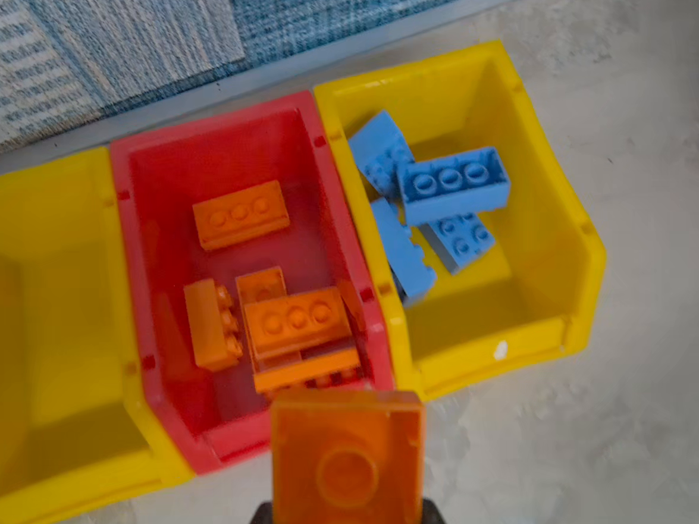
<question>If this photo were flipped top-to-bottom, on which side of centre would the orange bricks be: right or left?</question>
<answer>left</answer>
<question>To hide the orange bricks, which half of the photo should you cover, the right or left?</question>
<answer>left</answer>
